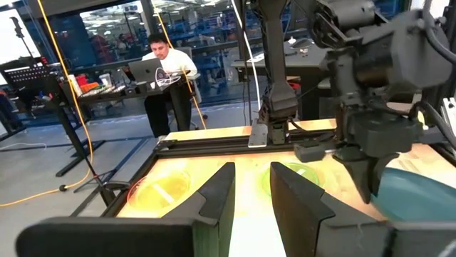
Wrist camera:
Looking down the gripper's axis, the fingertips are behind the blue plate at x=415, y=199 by 20.0 centimetres.
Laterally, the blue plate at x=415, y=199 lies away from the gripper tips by 27.6 centimetres right.
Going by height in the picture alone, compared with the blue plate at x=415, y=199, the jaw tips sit higher.
